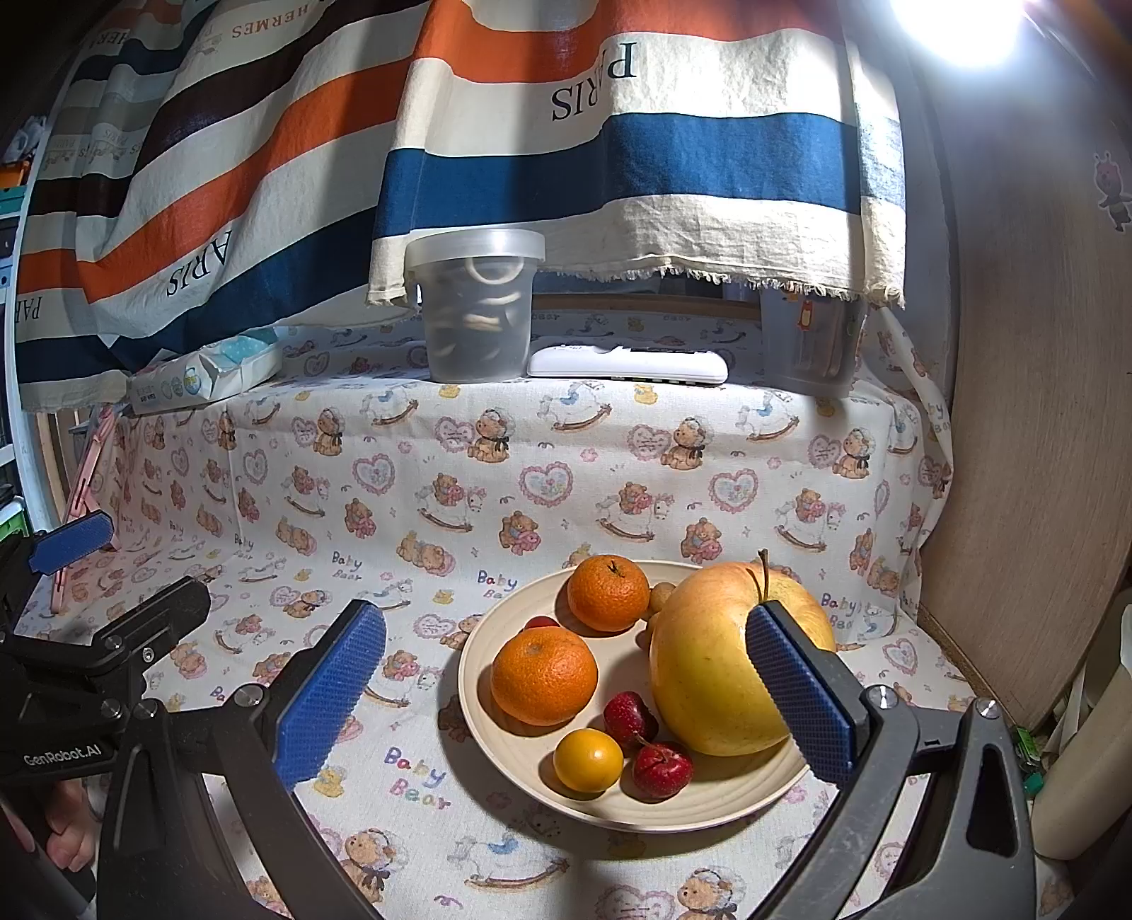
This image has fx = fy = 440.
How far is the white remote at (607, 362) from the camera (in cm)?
31.1
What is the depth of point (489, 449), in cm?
29.7
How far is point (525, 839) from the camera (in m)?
0.13
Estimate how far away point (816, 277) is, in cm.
20.7
